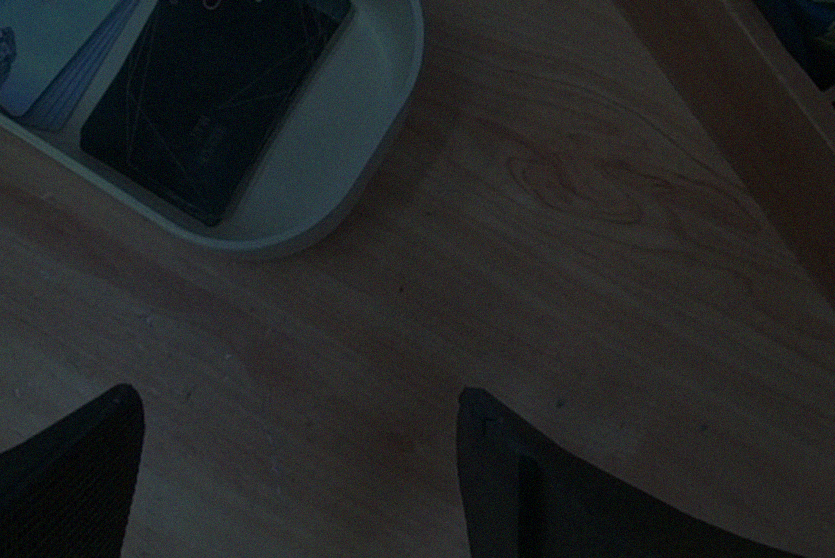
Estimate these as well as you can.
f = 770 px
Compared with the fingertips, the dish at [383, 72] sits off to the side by 2.3 centimeters right.
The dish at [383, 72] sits 25.1 centimeters from the camera.
